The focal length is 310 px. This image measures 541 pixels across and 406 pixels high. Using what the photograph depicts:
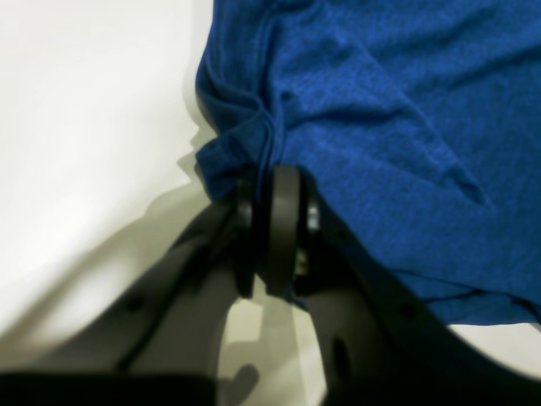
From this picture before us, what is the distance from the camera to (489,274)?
0.165 metres

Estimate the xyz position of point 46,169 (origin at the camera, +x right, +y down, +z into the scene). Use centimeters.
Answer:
(-7.9, -1.2, 10.9)

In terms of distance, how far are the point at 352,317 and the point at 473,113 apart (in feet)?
0.539

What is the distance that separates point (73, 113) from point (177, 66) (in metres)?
0.044

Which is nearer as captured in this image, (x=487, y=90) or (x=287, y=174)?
(x=287, y=174)

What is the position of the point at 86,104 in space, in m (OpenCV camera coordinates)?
(-0.068, -0.036, 0.115)

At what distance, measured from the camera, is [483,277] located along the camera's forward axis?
0.163 metres

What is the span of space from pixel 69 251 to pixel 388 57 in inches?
6.57

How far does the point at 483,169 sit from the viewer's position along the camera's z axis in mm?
175

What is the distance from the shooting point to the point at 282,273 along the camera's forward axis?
0.326 ft

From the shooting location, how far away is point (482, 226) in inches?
6.59

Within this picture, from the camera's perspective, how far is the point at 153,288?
0.064m

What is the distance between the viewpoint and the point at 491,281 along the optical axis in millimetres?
164

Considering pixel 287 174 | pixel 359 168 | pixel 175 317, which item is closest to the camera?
pixel 175 317

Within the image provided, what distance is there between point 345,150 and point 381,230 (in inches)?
1.67

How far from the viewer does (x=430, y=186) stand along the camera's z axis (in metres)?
0.155

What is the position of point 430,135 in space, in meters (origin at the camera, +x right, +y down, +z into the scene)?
(0.079, -0.033, 0.150)

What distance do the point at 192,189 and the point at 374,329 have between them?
9.2 cm

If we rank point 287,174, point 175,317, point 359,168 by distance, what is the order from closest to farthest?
point 175,317 → point 287,174 → point 359,168

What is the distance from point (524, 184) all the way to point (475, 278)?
0.239 ft

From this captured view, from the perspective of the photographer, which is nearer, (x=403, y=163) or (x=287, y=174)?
(x=287, y=174)

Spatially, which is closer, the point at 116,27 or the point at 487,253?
the point at 116,27

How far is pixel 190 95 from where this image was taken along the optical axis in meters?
0.130
